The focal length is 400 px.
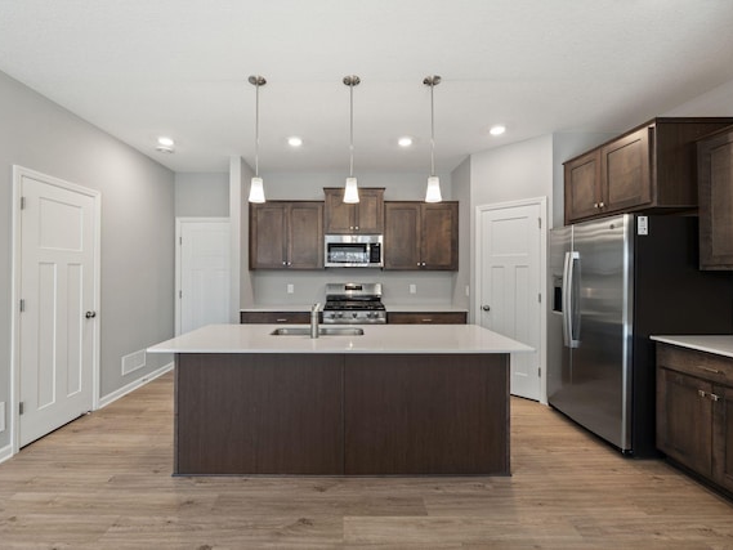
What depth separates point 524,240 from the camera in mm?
4135

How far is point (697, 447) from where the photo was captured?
98.0 inches

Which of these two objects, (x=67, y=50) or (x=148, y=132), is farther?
(x=148, y=132)

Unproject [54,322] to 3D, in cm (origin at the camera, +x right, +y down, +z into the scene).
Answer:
(-253, 39, 316)

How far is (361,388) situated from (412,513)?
2.41 feet

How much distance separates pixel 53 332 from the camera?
3.15 m

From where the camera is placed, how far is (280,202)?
504 cm

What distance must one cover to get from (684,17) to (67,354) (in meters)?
4.86

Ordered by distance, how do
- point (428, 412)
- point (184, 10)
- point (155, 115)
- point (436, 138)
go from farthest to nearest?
point (436, 138) → point (155, 115) → point (428, 412) → point (184, 10)

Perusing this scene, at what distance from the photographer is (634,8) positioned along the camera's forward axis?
2.13 meters

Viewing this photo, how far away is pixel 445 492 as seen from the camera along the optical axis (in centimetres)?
239

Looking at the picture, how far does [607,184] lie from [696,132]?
0.63 m

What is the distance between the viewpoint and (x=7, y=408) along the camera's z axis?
2.71m

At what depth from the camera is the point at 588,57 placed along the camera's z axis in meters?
2.58

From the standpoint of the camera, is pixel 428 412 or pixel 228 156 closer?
pixel 428 412

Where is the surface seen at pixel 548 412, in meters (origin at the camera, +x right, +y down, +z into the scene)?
(1.70, 1.29, 3.79)

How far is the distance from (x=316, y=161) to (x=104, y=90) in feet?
7.68

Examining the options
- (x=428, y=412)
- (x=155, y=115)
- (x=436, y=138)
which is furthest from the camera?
(x=436, y=138)

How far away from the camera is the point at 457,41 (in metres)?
2.39

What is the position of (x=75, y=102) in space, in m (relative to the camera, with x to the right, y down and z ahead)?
(-2.35, -1.39, 3.14)

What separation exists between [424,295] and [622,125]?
286cm

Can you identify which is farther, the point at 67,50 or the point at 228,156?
the point at 228,156

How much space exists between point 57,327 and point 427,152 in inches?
155
